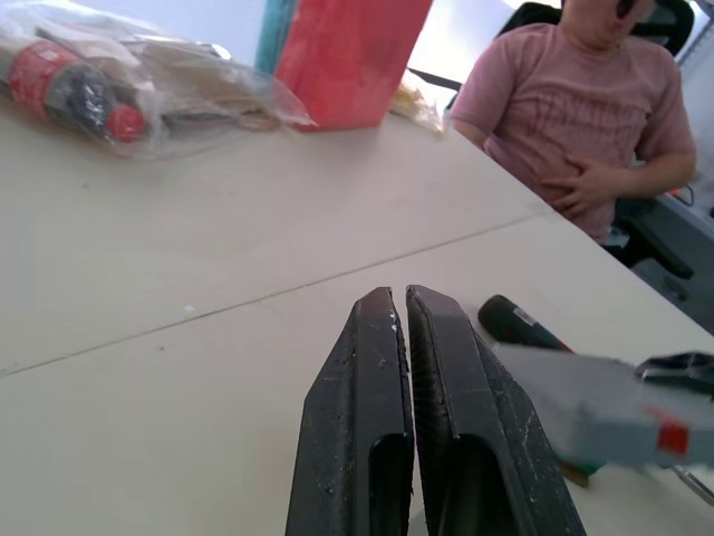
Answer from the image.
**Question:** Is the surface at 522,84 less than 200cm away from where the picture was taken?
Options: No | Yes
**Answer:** Yes

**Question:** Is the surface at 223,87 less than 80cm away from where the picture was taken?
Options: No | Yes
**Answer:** Yes

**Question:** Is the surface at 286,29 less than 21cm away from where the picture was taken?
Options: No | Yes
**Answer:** No

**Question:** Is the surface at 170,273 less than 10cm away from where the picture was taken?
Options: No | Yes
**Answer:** No

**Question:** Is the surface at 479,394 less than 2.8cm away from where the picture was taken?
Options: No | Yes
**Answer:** No

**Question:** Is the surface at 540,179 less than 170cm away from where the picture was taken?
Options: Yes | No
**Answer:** Yes

